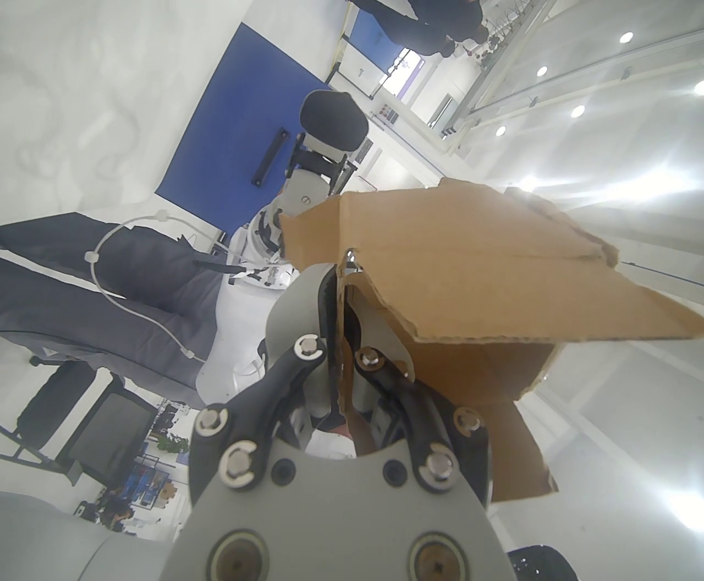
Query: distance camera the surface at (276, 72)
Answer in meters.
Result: 0.534
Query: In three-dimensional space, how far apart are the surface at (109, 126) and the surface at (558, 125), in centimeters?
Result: 641.4
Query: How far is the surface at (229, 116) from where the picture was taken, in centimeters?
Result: 54.9
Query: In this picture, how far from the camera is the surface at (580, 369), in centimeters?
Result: 369.6
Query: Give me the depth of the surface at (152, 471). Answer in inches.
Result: 163.5
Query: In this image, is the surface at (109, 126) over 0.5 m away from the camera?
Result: No.
